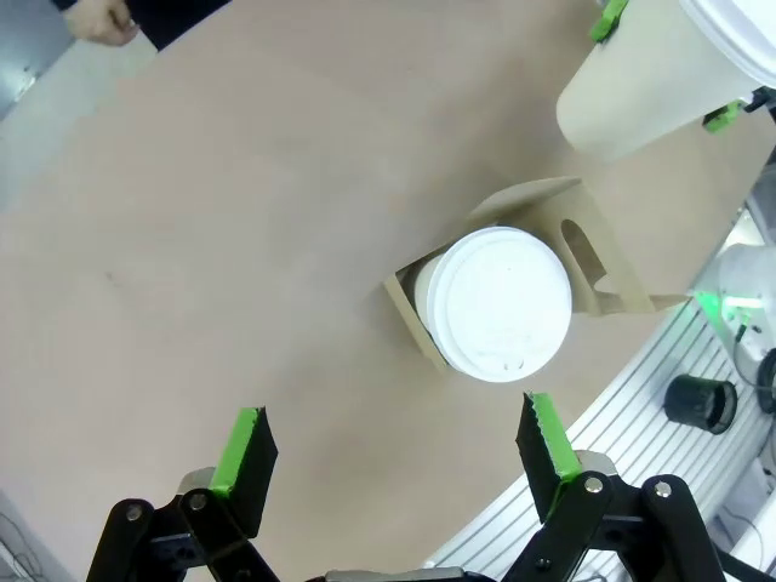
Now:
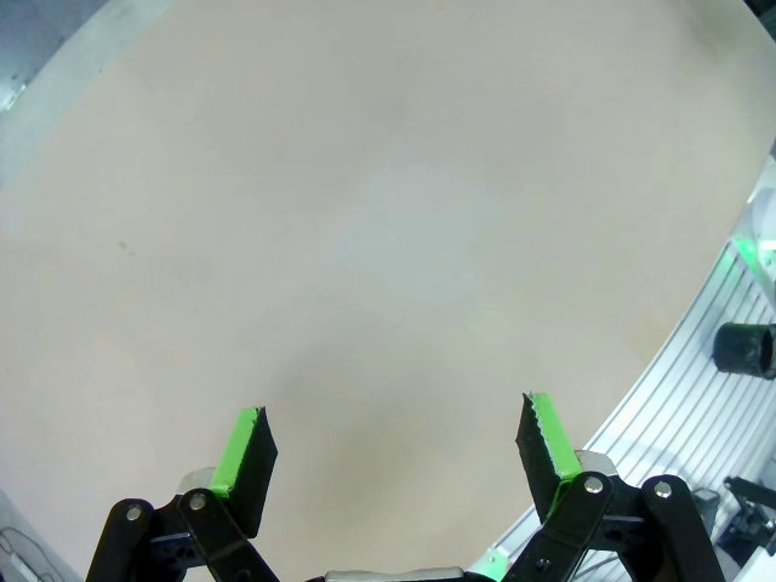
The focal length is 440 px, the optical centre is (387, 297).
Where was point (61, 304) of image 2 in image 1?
[53, 320]
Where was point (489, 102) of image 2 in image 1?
[446, 165]
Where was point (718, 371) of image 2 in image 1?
[669, 421]
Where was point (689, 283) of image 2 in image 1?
[630, 343]
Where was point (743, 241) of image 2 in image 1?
[707, 296]
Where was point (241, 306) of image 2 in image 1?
[208, 338]
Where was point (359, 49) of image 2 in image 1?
[330, 107]
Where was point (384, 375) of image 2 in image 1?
[328, 409]
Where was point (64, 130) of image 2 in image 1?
[63, 160]
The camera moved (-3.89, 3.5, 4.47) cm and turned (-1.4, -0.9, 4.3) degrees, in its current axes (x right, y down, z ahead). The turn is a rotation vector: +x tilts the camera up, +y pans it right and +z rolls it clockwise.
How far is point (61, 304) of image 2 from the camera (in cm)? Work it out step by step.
Same point in image 1: (53, 320)
Lens distortion: too large to triangulate
Depth by eye ≈ 33.5 cm
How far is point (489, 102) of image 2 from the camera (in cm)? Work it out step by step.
Same point in image 1: (446, 165)
Lens distortion: too large to triangulate
Depth by eye ≈ 37.5 cm
